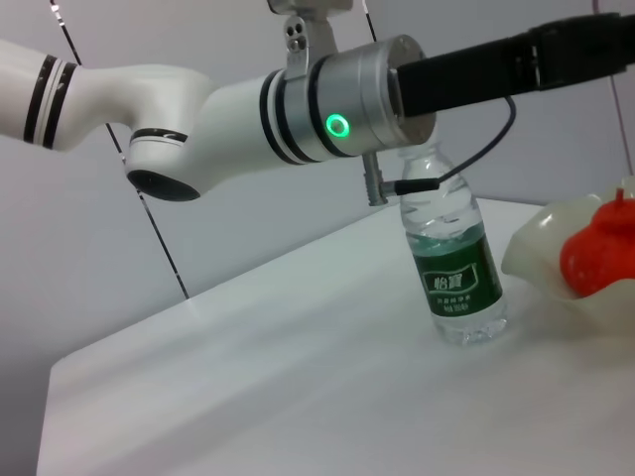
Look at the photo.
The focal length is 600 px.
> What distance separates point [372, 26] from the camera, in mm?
891
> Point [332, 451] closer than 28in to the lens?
Yes
